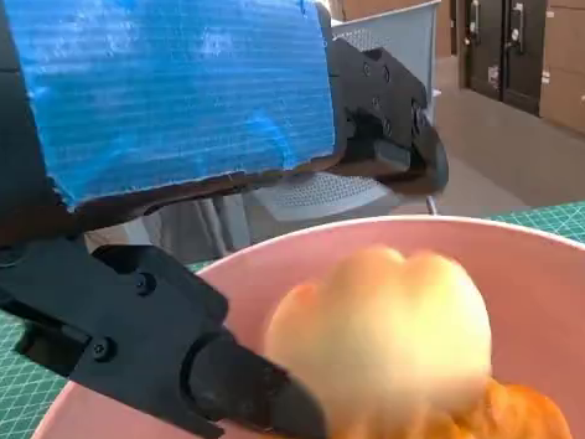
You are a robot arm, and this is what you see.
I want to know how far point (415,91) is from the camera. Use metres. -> around 0.152 metres
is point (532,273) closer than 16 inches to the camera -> yes
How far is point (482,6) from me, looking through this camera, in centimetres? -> around 286.9 centimetres
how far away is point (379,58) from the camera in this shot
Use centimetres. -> around 13.5 centimetres
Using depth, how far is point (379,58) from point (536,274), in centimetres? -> around 10.5 centimetres
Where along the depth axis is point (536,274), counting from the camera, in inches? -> around 7.0 inches
